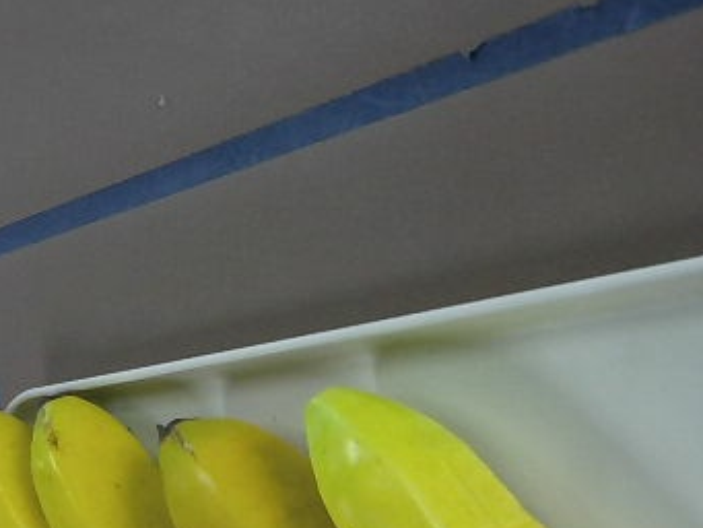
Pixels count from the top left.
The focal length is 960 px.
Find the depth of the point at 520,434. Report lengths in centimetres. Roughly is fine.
Approx. 24 centimetres.
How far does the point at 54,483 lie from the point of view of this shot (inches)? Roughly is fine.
Approx. 12 inches.
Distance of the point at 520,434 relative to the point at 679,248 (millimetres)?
Approx. 61 millimetres.
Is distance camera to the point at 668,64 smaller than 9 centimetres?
No.
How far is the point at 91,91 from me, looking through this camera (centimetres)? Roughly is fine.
Approx. 32 centimetres.
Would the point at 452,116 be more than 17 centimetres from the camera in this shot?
Yes.
